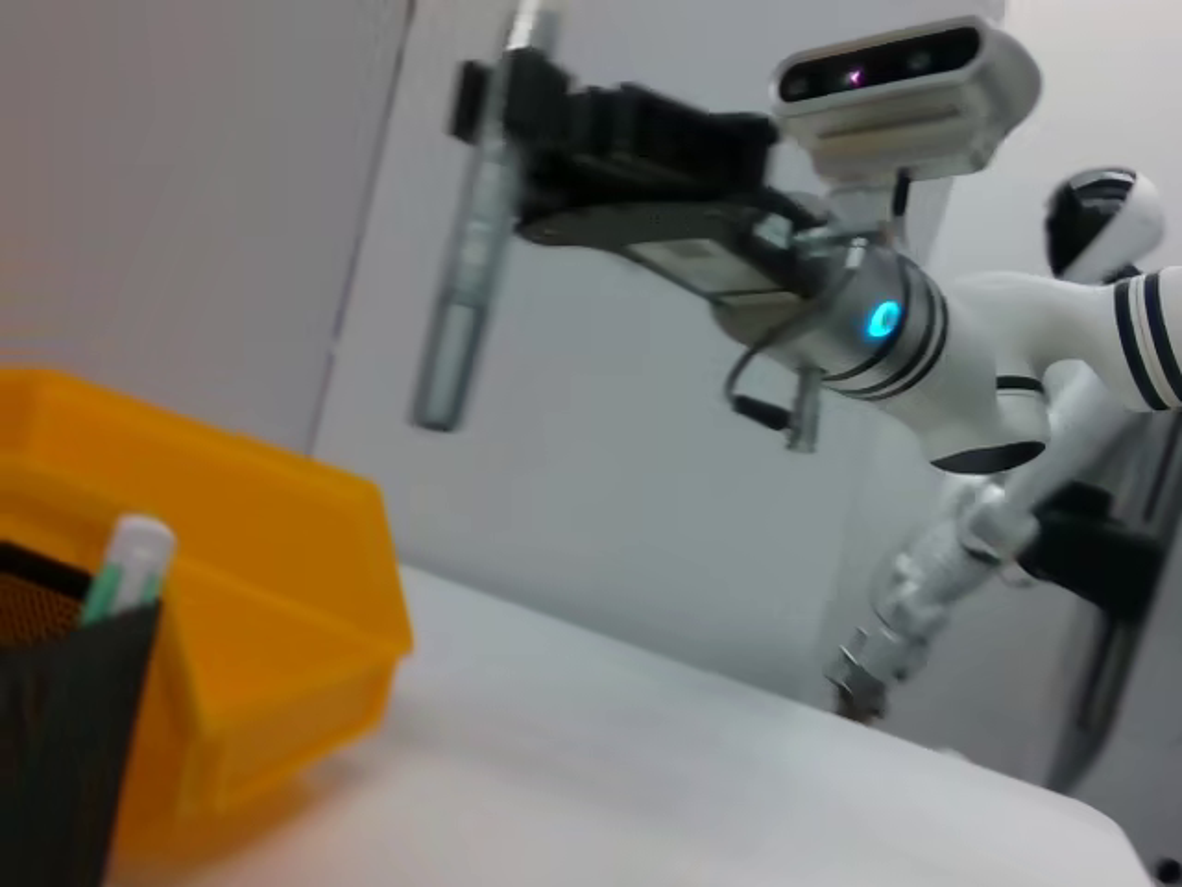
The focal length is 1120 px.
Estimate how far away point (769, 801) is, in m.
0.578
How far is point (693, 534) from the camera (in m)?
0.804
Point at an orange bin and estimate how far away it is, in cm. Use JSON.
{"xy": [241, 590], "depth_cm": 49.0}
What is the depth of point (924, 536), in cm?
200.6
